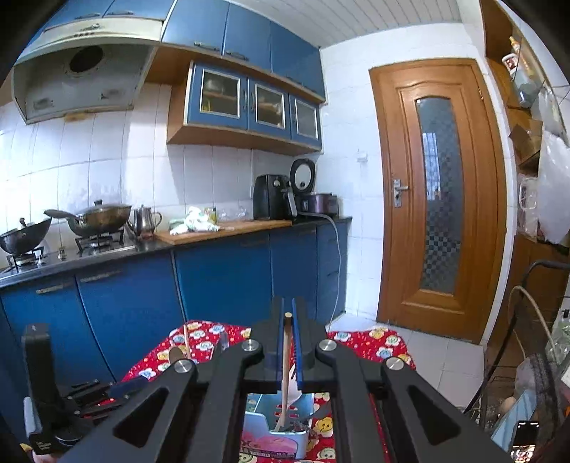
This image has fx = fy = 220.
1. how far away is the surface at (125, 160) from the camera in this shot
A: 88.1 cm
B: 42.4 cm
C: 20.4 cm
A: 88.1 cm
2. Report the depth value at the surface at (263, 164).
A: 596.4 cm
B: 305.7 cm
C: 80.3 cm
D: 156.7 cm
D: 156.7 cm
3. How far does the camera sit from the surface at (123, 108)?
A: 298.6 cm
B: 587.8 cm
C: 151.7 cm
D: 77.1 cm
D: 77.1 cm
4. I'm trying to figure out if the surface at (456, 322) or the surface at (307, 100) is closer to the camera. Which?
A: the surface at (307, 100)
B: the surface at (456, 322)
B: the surface at (456, 322)
5. Okay, the surface at (389, 341) versus the surface at (260, 190): which one's closer to the camera?
A: the surface at (389, 341)
B: the surface at (260, 190)
A: the surface at (389, 341)
